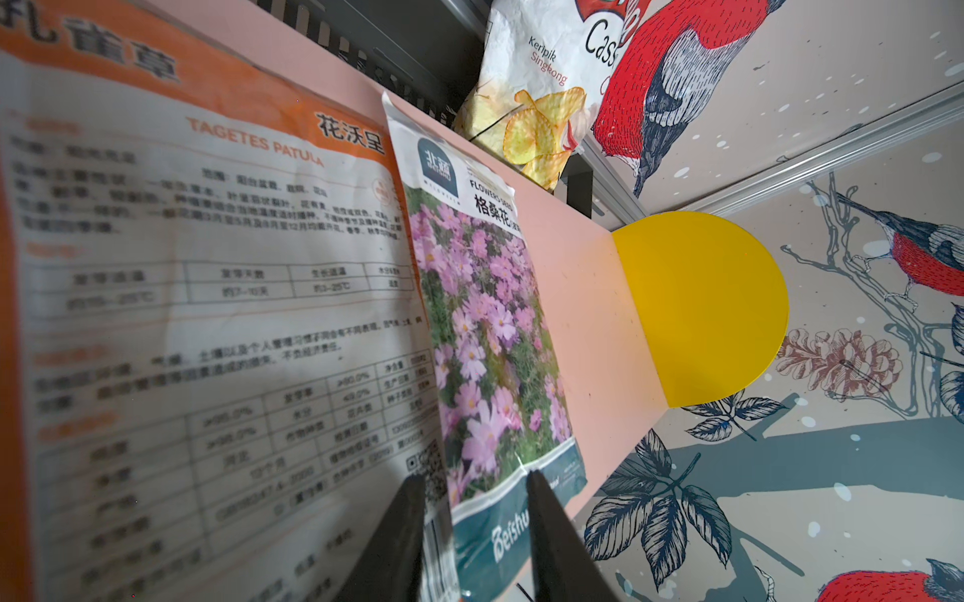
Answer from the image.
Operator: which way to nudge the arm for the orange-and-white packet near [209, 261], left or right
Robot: Left.
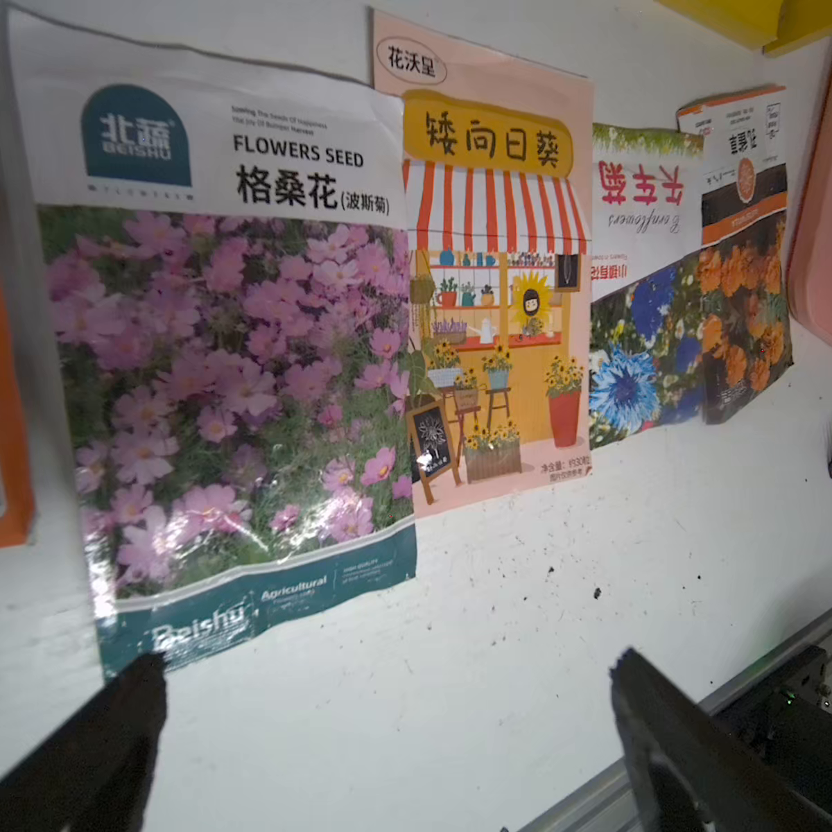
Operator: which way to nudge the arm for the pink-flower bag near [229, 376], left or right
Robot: Left.
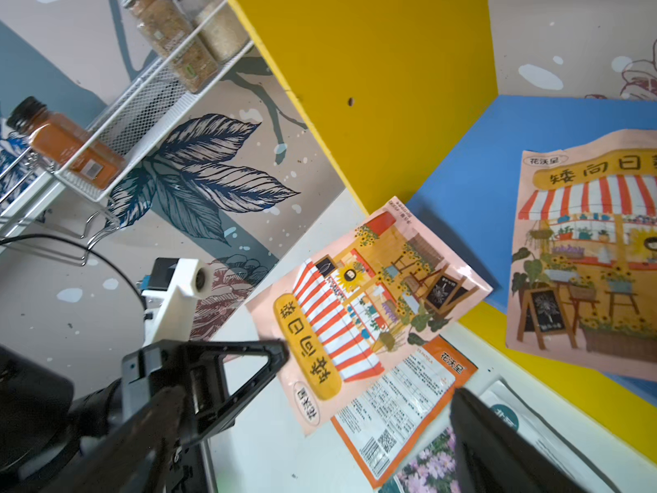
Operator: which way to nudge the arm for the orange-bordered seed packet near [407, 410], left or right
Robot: Right.
